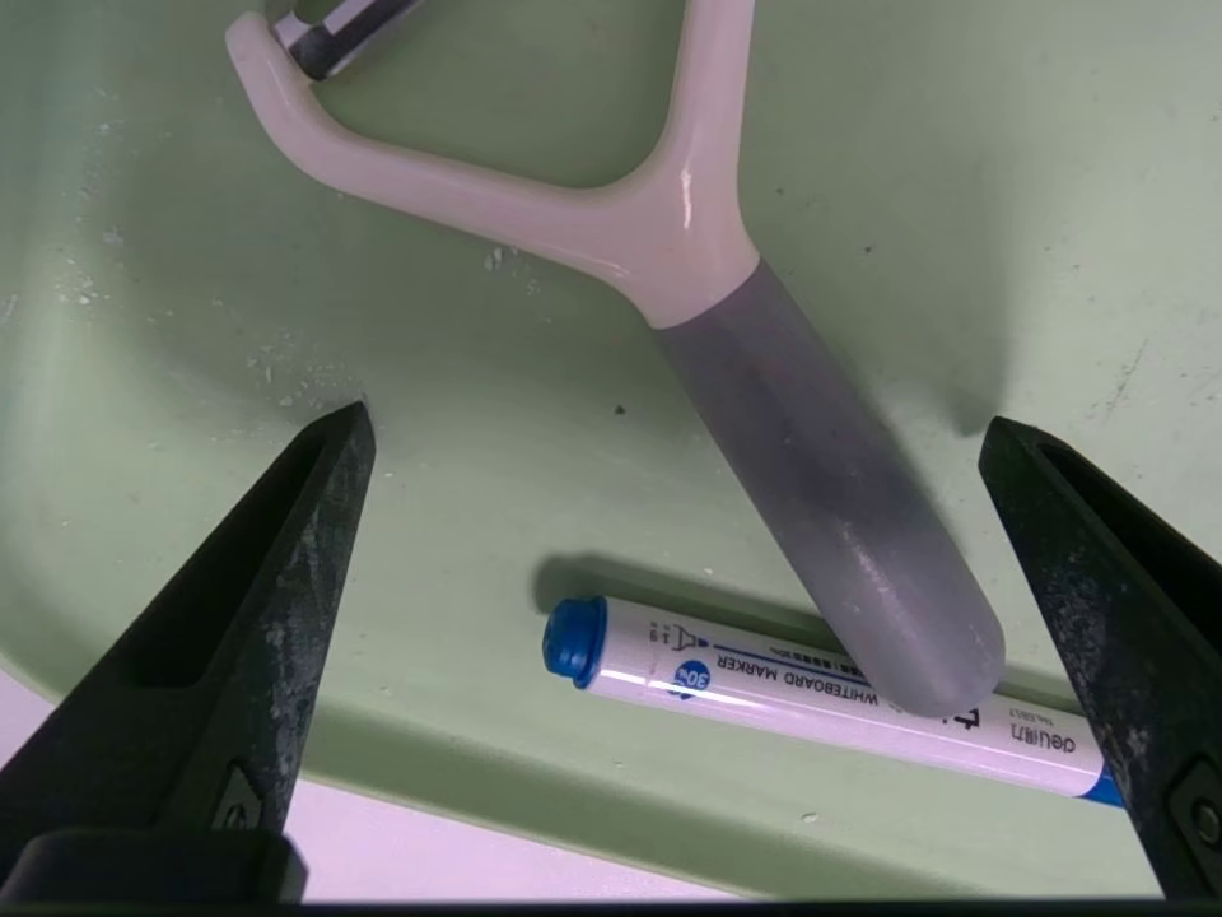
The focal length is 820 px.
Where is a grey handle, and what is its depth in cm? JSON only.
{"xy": [807, 447], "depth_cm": 11.2}
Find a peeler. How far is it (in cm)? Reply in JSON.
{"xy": [648, 231], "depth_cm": 10.1}
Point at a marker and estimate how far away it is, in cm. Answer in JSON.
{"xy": [648, 657], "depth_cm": 13.4}
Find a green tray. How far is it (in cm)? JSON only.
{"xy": [1085, 195], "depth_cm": 11.5}
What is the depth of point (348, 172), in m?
0.10
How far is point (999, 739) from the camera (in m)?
0.15
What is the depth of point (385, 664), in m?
0.15
